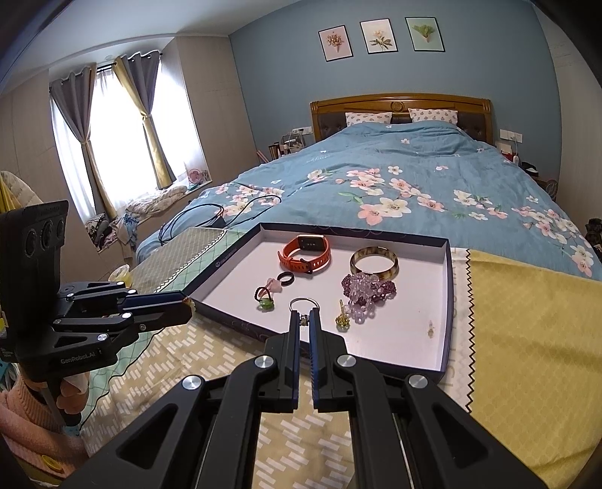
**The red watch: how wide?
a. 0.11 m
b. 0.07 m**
b

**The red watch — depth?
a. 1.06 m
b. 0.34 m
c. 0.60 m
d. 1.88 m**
b

